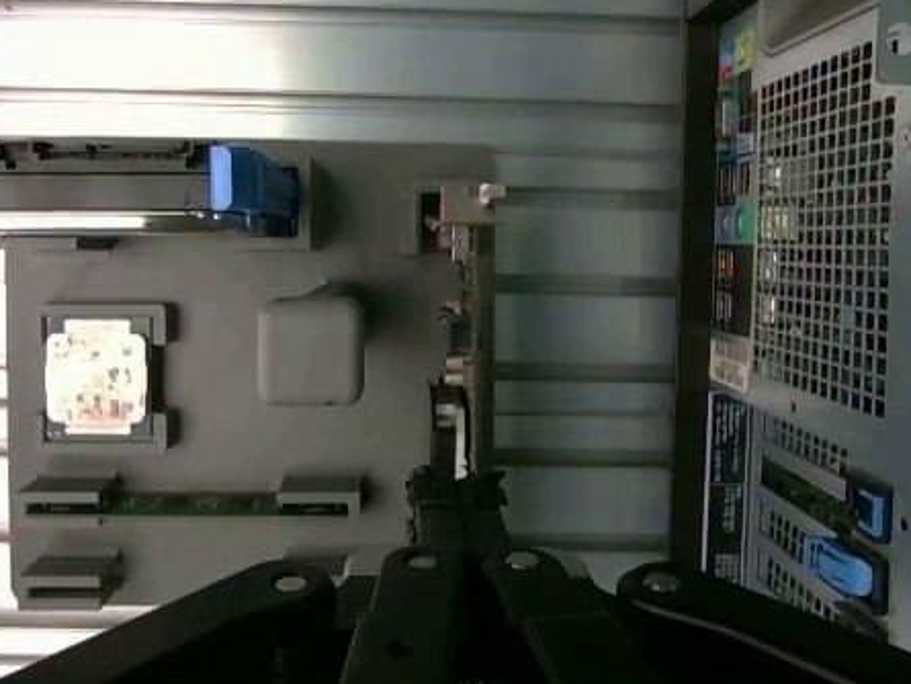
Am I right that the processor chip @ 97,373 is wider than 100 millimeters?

No.

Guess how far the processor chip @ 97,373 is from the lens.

Depth: 346 millimeters.

